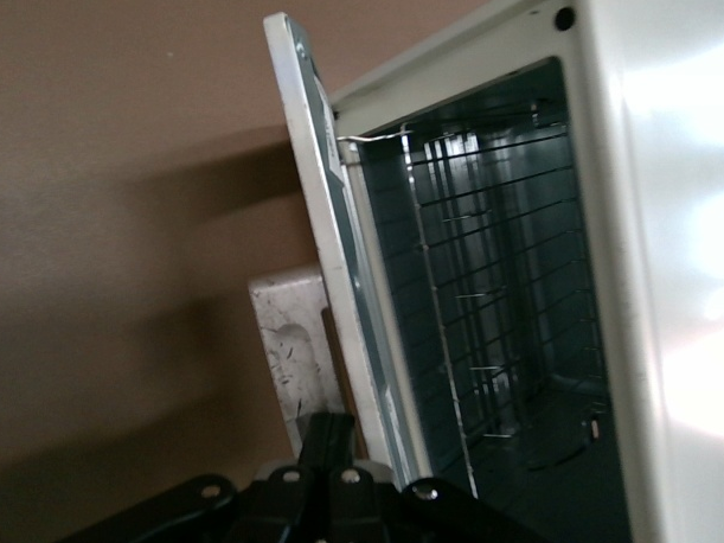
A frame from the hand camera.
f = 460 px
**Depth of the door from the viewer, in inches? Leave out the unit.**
5.0

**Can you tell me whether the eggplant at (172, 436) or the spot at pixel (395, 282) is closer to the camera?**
Not in frame

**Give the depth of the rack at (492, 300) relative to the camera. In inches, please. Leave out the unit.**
14.9

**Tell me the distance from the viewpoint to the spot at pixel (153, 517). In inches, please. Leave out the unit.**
3.6

